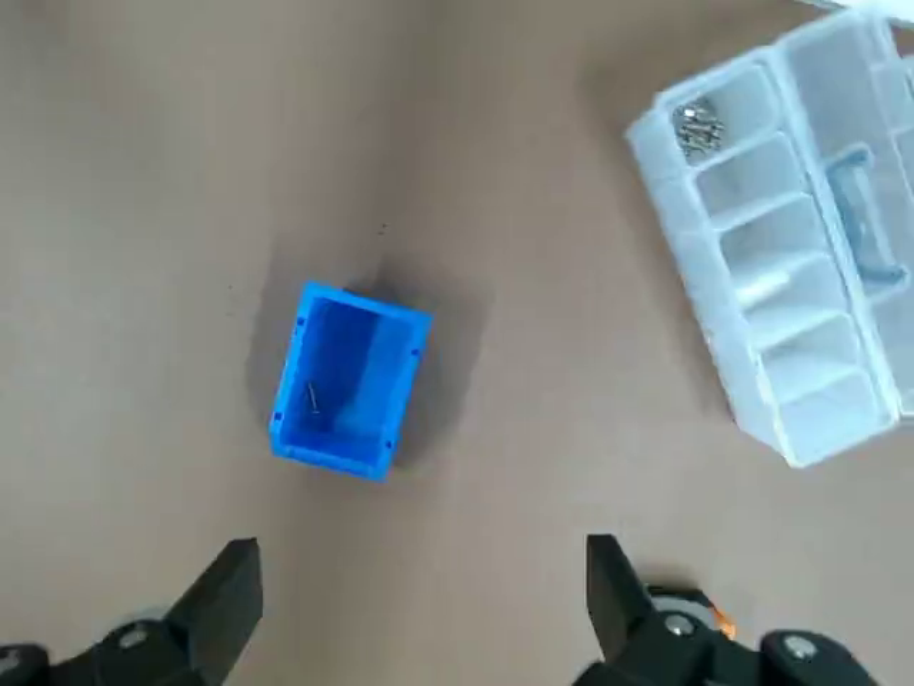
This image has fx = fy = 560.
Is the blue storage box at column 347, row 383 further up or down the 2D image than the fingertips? up
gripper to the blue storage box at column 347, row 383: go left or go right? left
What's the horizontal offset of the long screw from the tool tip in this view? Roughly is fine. 14 centimetres left
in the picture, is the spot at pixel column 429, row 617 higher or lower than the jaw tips lower
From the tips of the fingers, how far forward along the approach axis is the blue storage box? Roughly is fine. about 41 centimetres
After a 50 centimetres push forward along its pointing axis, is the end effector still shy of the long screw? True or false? false
